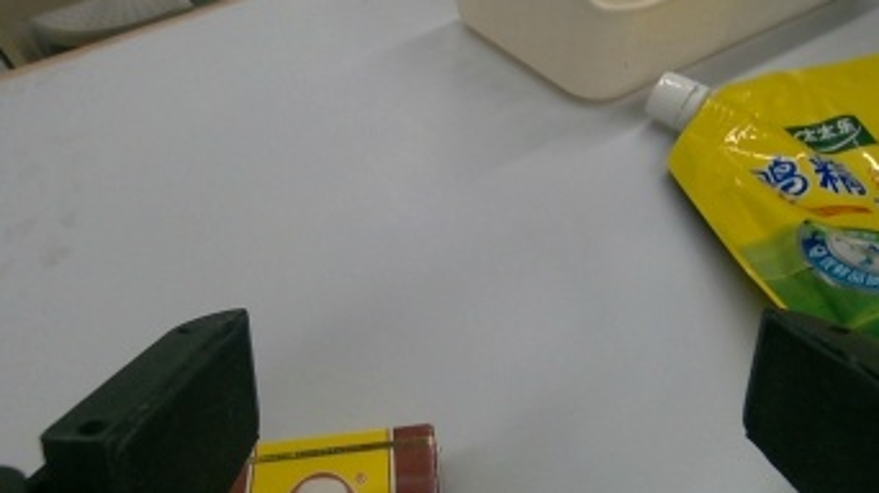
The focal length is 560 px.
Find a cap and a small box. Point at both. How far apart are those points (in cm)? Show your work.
Cap: pixel (679, 93), depth ≈ 23.4 cm
Small box: pixel (600, 39), depth ≈ 23.4 cm
Offset in the image plane ≈ 4.1 cm
Depth offset = 23.4 - 23.4 = 0.0 cm
Distance = sqrt(offset in the image plane^2 + depth offset^2) = sqrt(4.1^2 + 0.0^2) = 4.1 cm
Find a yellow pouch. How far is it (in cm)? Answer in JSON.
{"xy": [826, 155], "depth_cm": 22.6}
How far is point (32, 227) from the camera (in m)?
0.24
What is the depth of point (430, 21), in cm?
33.9
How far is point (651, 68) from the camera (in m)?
0.26
